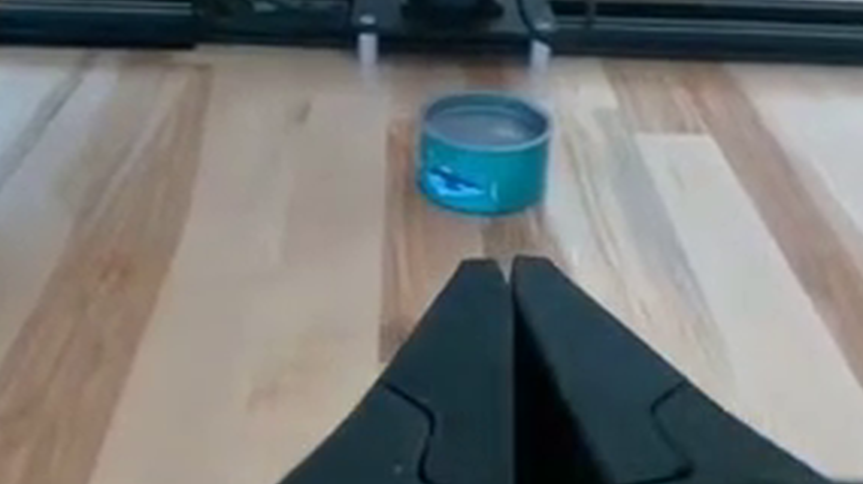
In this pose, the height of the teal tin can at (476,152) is 3 cm.
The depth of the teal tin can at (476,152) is 45 cm.
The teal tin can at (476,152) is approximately 6 cm in width.
